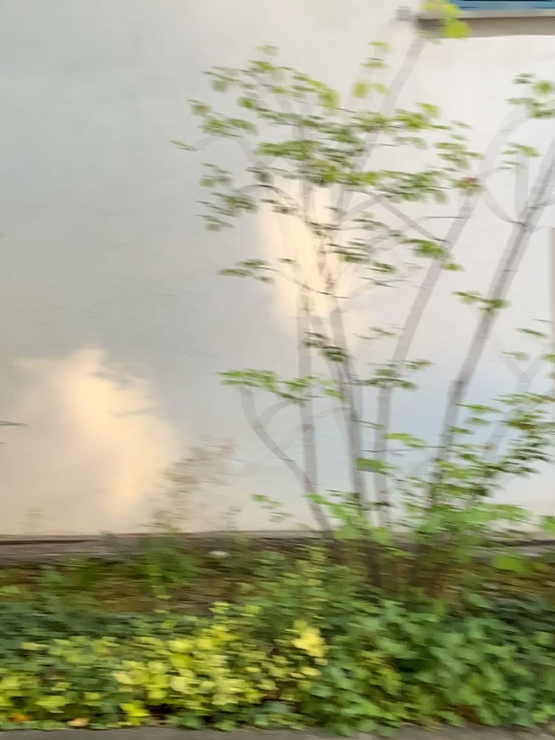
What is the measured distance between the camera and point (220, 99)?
344 cm

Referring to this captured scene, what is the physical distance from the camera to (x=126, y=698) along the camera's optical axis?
2344mm

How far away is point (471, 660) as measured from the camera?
8.02 ft

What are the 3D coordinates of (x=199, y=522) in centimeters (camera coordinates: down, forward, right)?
(81, 489, -42)

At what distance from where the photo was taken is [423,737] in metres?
2.20

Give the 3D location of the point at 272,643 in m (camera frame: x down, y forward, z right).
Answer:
(0.75, 2.50, -0.01)

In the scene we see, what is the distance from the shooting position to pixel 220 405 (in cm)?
491

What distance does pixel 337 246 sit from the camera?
336 centimetres

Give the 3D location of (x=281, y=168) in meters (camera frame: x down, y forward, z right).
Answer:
(-0.70, 3.23, 0.01)

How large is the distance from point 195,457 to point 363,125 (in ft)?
8.23

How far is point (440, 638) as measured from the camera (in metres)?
2.49

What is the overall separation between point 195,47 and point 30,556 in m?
2.26

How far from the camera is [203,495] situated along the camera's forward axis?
494 cm

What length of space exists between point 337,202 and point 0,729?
2060 mm

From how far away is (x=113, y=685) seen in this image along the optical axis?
2395 mm
